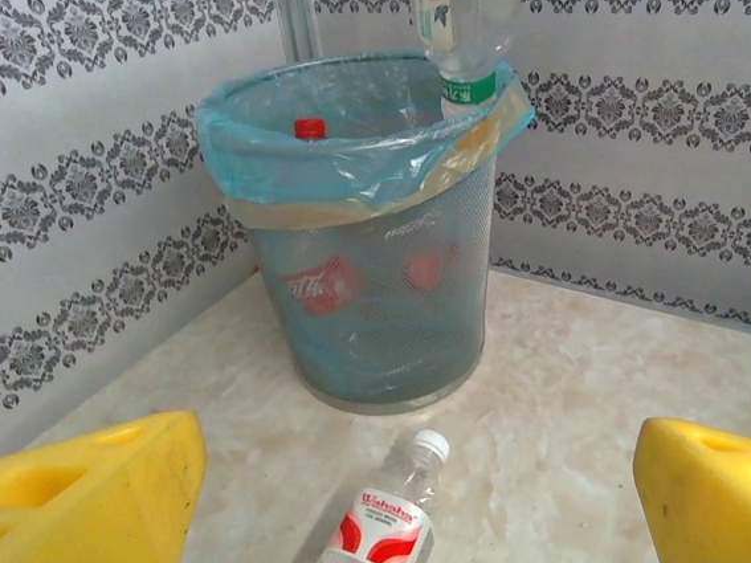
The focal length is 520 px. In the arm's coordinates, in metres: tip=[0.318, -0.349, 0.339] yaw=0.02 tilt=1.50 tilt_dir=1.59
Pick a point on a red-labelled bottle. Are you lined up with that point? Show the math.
Red-labelled bottle: pixel (383, 525)
Where the gripper would land if lowered straight down: below the picture
Gap right in the picture ≈ -0.039 m
Gap up in the picture ≈ 0.143 m
Picture right, in the arm's axes = (cos(yaw), sin(yaw)) = (cos(0.02), sin(0.02)) = (1.000, 0.020)
Picture up, in the arm's axes = (-sin(yaw), cos(yaw)) = (-0.020, 1.000)
Move = gap right · picture right + gap up · picture up = -0.039 · (1.000, 0.020) + 0.143 · (-0.020, 1.000) = (-0.042, 0.142) m
Target = tip + move = (0.318, -0.349) + (-0.042, 0.142) = (0.276, -0.207) m
Distance to move = √((-0.042)² + 0.142²) = 0.148 m
Lined up (within 0.02 m)? 0.148 ≥ 0.02, so no
